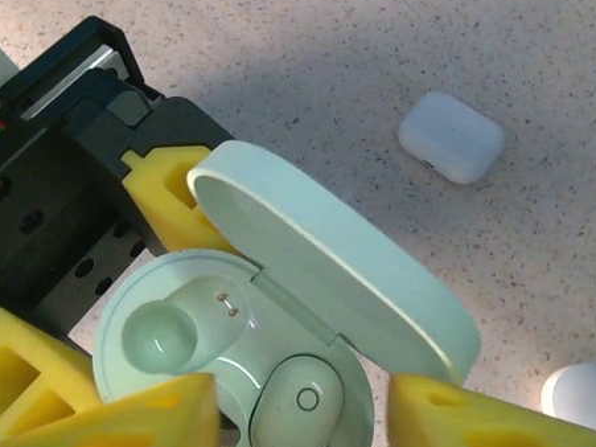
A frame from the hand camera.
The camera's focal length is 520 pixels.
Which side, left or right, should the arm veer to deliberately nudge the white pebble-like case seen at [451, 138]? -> right
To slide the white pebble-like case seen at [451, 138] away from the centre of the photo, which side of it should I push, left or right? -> left
